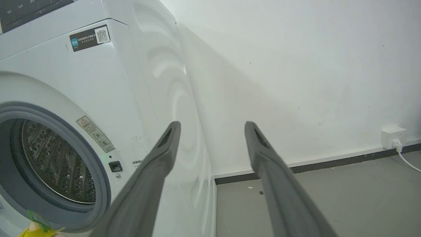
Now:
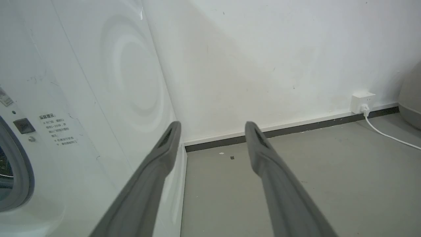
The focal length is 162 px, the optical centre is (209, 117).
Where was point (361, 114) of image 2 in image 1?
[394, 149]
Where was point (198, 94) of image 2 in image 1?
[228, 131]
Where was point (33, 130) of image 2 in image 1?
[121, 169]
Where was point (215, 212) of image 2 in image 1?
out of view
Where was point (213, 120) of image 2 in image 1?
[241, 155]
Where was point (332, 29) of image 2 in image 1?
[352, 71]
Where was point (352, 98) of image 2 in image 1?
[382, 133]
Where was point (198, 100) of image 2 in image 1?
[227, 136]
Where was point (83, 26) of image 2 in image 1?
[159, 95]
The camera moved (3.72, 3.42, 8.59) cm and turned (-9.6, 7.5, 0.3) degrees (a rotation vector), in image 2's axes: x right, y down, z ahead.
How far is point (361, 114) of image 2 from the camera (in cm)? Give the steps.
Match in image 1: (394, 149)
Lens distortion: too large to triangulate
Estimated depth ~ 81.8 cm
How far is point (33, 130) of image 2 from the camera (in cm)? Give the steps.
Match in image 1: (121, 169)
Lens distortion: too large to triangulate
Estimated depth ~ 22.2 cm
